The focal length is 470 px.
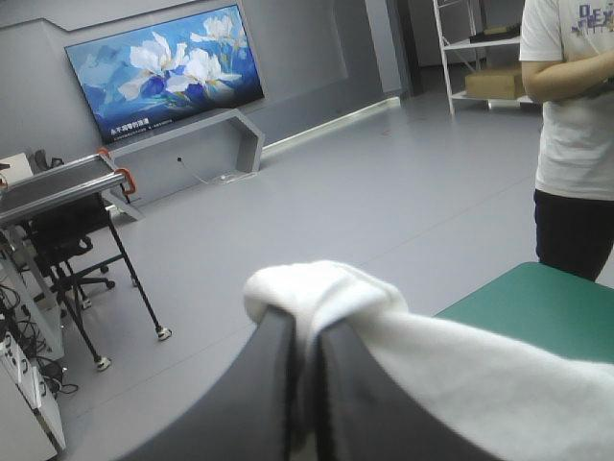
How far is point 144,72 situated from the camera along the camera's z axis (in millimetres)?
5342

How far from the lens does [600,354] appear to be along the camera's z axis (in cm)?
81.8

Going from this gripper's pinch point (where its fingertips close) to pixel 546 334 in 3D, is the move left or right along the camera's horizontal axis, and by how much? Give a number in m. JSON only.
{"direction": "right", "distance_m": 0.457}

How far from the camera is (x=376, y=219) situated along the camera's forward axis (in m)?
3.555

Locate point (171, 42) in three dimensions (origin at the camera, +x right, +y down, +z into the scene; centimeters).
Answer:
(-147.9, -184.5, 535.9)

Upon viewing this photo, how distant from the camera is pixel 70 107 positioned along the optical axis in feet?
17.007

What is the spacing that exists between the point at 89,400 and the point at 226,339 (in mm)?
804

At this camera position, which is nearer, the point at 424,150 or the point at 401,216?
the point at 401,216

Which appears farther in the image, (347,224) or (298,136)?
(298,136)

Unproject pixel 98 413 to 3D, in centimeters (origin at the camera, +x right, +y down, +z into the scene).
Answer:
(-107.9, 109.0, 252.9)

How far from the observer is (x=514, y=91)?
4.638m

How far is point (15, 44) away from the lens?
15.850 feet

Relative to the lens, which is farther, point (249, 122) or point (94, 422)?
point (249, 122)

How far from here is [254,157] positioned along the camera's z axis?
5755mm

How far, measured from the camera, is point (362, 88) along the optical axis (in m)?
6.419

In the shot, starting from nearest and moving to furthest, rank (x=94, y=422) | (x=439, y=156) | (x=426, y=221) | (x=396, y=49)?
(x=94, y=422) < (x=426, y=221) < (x=439, y=156) < (x=396, y=49)

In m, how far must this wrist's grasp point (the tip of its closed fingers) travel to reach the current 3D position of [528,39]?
1.246

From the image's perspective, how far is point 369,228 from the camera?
3461 millimetres

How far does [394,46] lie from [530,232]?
404.6 centimetres

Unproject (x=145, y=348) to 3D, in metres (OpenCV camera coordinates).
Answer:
(-0.989, 0.886, 2.995)

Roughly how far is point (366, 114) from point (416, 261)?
4.024 m

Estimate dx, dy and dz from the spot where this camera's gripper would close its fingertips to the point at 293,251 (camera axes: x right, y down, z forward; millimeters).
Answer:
(-76, 297, 3400)

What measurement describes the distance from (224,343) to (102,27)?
12.971ft

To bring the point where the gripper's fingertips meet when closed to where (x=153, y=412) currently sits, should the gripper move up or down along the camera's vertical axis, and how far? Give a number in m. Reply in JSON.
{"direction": "down", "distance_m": 1.002}

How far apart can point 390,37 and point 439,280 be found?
440.8cm

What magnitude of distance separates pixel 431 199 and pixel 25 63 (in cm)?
426.8

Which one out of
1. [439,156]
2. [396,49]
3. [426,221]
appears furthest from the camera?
[396,49]
